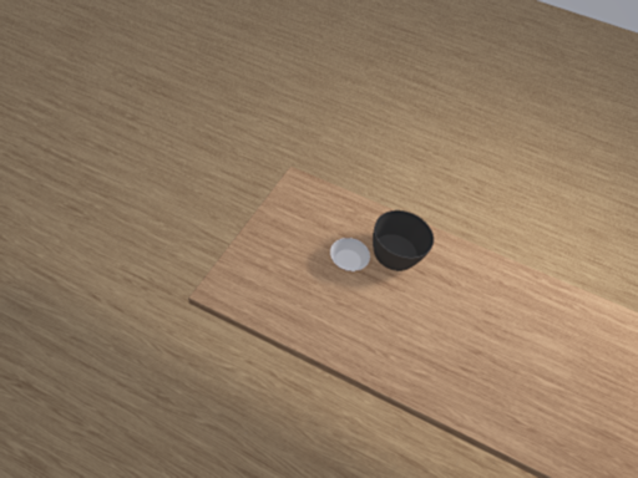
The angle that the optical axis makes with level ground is 51°.
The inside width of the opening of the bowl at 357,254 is 0.102 m.
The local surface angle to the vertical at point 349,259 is 90°.
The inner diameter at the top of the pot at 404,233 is 0.157 m.
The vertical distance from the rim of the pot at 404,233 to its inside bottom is 0.084 m.
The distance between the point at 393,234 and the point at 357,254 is 0.139 m.
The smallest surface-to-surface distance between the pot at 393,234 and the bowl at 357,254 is 0.017 m.
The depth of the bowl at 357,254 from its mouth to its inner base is 0.028 m.
